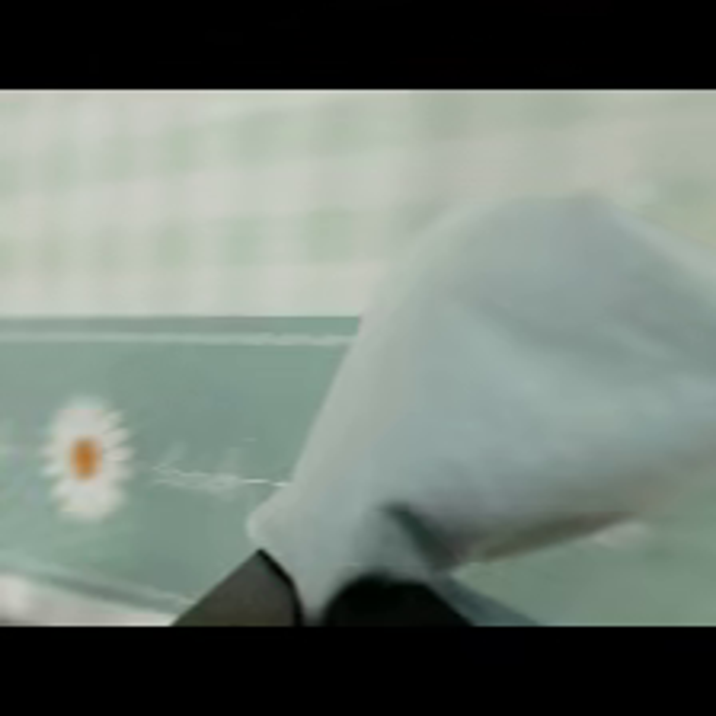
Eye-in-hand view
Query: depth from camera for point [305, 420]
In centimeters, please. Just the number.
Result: 57.1
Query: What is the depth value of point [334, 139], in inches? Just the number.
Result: 21.6
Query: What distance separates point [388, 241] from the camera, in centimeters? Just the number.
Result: 52.9
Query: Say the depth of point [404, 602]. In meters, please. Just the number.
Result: 0.140
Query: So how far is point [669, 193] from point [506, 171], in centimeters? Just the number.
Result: 10.0
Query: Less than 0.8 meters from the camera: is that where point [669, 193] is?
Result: Yes
